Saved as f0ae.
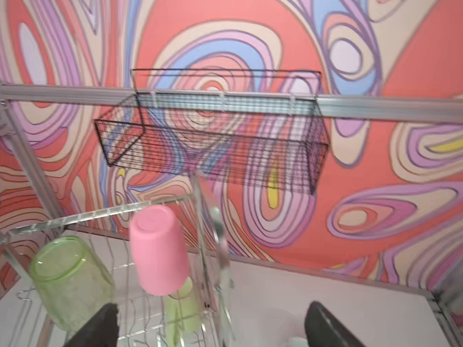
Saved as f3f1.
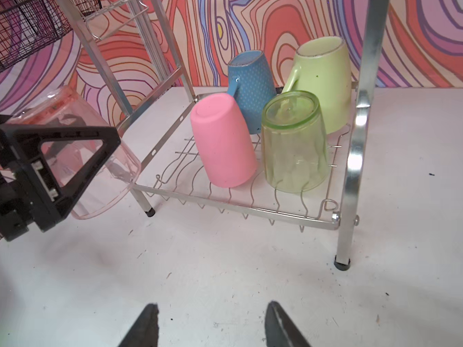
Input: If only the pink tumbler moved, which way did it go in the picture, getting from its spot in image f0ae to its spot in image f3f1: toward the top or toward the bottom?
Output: Toward the top.
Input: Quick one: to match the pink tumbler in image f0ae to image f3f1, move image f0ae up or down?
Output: Up.
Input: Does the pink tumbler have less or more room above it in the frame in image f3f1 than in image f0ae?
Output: Less.
